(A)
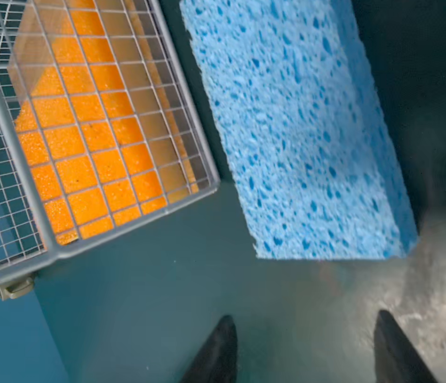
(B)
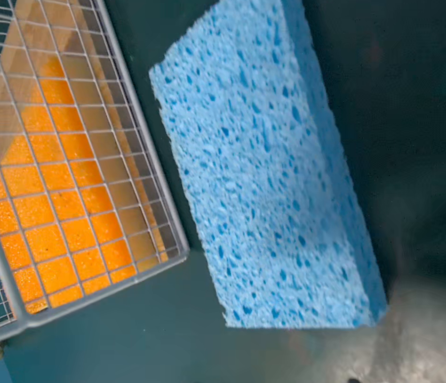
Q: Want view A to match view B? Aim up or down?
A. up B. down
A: A. up
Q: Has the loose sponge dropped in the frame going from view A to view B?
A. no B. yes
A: B. yes
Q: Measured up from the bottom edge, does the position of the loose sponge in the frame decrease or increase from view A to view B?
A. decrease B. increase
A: A. decrease
